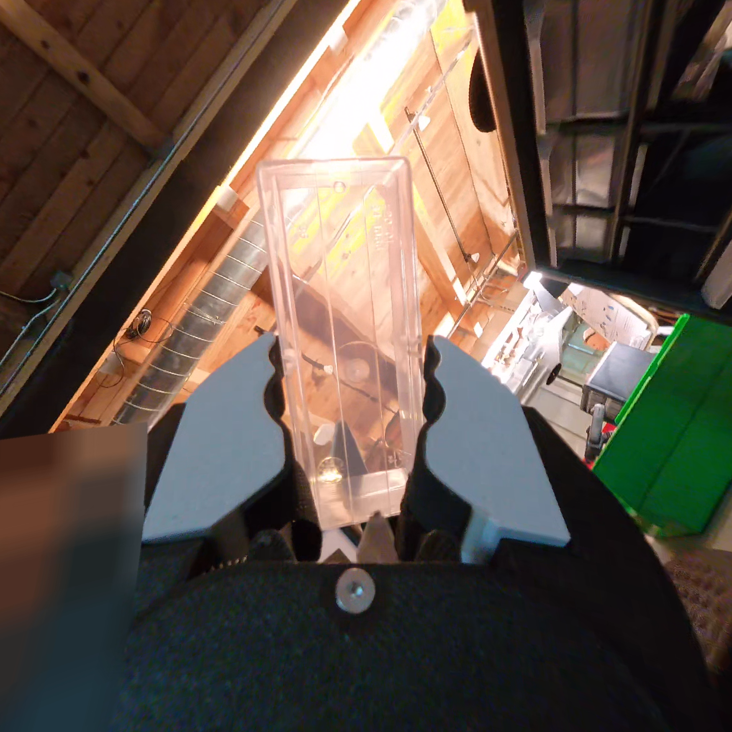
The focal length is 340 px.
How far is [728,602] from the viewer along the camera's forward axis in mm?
207

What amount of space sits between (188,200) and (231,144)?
0.323 meters

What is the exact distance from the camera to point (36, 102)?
5.269ft

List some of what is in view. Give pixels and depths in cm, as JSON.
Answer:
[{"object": "black cabinet", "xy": [632, 109], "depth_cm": 14.3}, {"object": "green bin", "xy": [684, 426], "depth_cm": 39.0}]

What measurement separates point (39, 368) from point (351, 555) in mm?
2012

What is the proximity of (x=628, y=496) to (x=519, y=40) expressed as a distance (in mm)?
430

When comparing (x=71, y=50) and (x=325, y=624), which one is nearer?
(x=325, y=624)

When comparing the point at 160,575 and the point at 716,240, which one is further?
the point at 716,240

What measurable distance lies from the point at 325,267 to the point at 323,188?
25 millimetres

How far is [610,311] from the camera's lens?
3.607 feet

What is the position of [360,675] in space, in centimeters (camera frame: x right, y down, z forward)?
(-0.1, 3.8, 4.3)

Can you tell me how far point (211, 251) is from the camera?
2.496 m

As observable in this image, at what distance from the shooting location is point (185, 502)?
0.215 ft

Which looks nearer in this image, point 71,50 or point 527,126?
point 527,126

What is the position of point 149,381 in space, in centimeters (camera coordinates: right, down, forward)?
(-126.9, 8.5, 192.7)

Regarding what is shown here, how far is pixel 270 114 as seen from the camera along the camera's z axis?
1.409m

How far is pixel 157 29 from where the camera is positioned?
1779 millimetres

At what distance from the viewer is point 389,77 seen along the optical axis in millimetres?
2014
